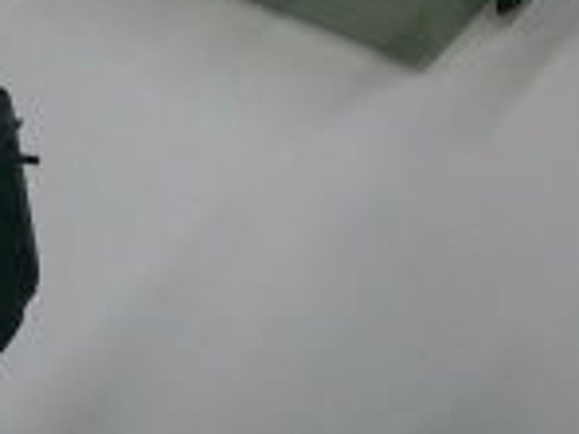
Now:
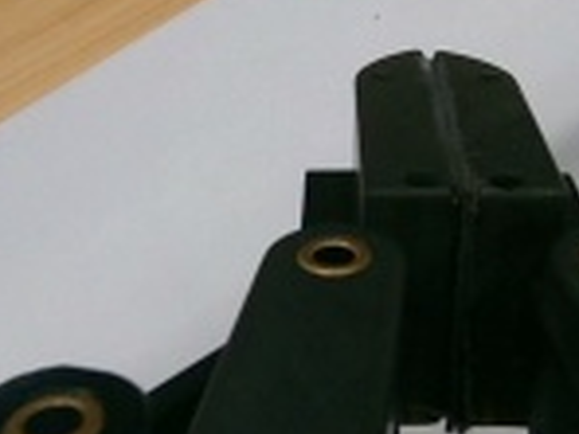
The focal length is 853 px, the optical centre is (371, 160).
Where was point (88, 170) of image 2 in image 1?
out of view
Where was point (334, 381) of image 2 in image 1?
on the gripper
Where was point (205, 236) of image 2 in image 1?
out of view
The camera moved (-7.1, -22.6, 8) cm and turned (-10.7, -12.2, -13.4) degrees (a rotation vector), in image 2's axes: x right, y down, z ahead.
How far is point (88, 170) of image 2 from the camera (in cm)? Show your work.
Match in image 1: out of view, so can't triangulate
Depth by eye ~ 25.2 cm
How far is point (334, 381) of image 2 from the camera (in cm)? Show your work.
Match in image 1: it moves with the camera, so can't triangulate
Depth by eye ~ 6.3 cm
